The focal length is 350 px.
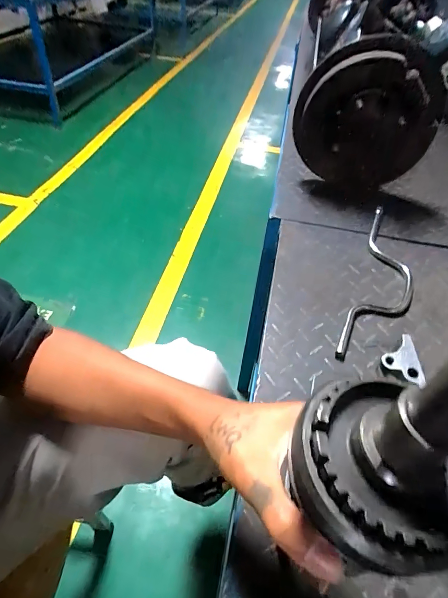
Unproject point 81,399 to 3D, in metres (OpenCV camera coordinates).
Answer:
(-0.135, 0.095, 0.331)

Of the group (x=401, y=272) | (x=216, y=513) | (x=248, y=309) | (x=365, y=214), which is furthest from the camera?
(x=248, y=309)

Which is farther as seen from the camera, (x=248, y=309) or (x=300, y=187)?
(x=248, y=309)

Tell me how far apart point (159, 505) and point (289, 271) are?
764 millimetres

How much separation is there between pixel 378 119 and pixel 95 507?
80.1 cm

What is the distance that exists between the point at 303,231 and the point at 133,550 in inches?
34.78

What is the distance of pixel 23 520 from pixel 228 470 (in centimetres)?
40.7

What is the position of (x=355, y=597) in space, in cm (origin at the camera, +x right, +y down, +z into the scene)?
(11.6, 26.3, 30.9)

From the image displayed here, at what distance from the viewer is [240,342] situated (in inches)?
58.28

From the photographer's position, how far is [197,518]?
935 millimetres

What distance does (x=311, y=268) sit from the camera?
603 millimetres

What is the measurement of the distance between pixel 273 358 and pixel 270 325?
2.11 inches

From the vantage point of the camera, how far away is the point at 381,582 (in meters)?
0.320

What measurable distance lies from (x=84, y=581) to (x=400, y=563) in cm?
99.9

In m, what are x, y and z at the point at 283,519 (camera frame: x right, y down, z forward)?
(0.030, 0.113, 0.179)

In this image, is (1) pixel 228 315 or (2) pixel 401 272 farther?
(1) pixel 228 315

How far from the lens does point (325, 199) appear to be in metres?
0.768

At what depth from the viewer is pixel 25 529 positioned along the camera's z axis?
1.538 feet

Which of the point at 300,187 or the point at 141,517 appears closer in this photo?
the point at 300,187

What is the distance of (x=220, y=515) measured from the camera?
0.934 metres

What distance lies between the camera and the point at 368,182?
803 mm

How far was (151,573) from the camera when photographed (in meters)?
0.856

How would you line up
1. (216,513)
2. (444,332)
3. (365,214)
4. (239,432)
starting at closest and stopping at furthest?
(239,432)
(444,332)
(365,214)
(216,513)
